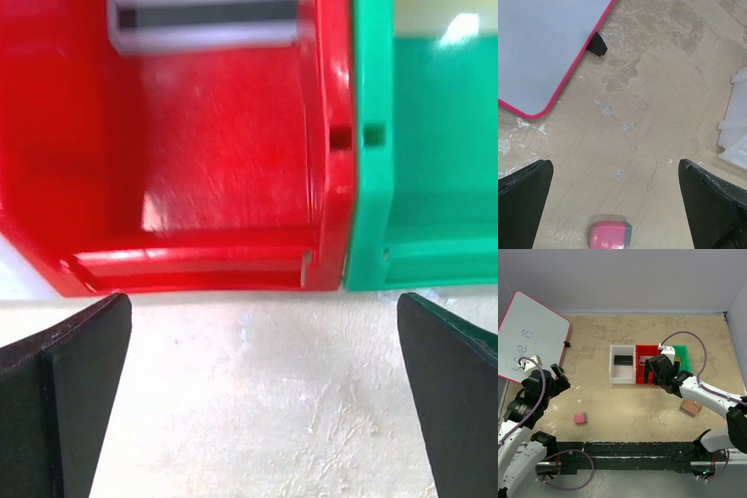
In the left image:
the red plastic bin at <223, 134> lateral side vs the fingertips: left
jaw tips to the red plastic bin at <223, 134> forward along the gripper's pointing direction: 9.7 centimetres
the green plastic bin at <493, 156> offset from gripper (L/R): right by 10.6 centimetres
